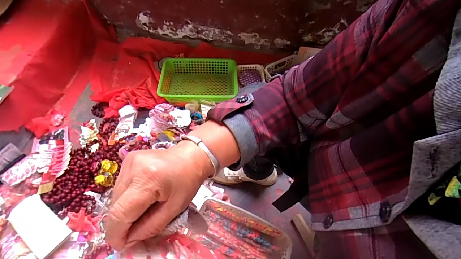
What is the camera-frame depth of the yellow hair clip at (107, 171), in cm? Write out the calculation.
Opposite edges: (109, 160), (101, 186)
Physical size across the line of sight ≈ 9.4 cm
Size in the image = √((109 - 101)² + (186 - 160)²) = 27 px
Focal length ≈ 230 px
Distance from the camera = focal length × physical size / size in the image = 230 × 9.4 / 27 = 80.1 cm
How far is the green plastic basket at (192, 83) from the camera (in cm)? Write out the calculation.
Opposite edges: (158, 80), (237, 80)
Physical size across the line of sight ≈ 35.7 cm
Size in the image = 237 - 158 = 79 px
Distance from the camera = focal length × physical size / size in the image = 230 × 35.7 / 79 = 103.9 cm
